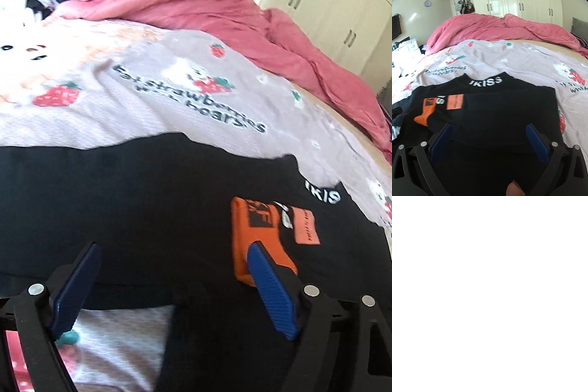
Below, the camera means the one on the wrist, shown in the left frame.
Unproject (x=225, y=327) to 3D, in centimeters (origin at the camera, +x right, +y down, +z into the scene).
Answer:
(2.2, 8.9, 13.2)

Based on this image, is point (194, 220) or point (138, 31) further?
point (138, 31)

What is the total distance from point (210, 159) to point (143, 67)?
253 mm

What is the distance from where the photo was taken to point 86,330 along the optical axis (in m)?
0.102

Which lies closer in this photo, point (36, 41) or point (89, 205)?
point (89, 205)

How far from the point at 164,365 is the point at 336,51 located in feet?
10.087

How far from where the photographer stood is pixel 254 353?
127 millimetres

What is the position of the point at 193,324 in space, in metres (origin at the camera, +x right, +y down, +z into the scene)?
(0.000, 0.084, 0.127)

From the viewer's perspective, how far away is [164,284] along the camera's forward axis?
0.442 feet

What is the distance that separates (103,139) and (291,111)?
18.13 inches

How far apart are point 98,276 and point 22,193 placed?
0.088 metres

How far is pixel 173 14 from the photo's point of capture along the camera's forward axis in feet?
2.065

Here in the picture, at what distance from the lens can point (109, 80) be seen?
0.861 feet

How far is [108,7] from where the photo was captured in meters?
0.497

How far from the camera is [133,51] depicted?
38.1cm

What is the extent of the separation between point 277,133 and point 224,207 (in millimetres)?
238

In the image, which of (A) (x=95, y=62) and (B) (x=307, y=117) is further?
(B) (x=307, y=117)

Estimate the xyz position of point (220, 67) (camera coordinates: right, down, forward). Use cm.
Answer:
(6.9, -31.4, 48.0)

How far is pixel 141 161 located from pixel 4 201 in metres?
0.121

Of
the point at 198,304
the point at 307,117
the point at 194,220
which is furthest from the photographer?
the point at 307,117

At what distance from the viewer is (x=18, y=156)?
0.479 feet

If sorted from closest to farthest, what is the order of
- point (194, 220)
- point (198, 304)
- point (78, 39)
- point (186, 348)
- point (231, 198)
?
1. point (186, 348)
2. point (198, 304)
3. point (194, 220)
4. point (231, 198)
5. point (78, 39)

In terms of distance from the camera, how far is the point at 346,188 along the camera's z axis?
36.4 centimetres
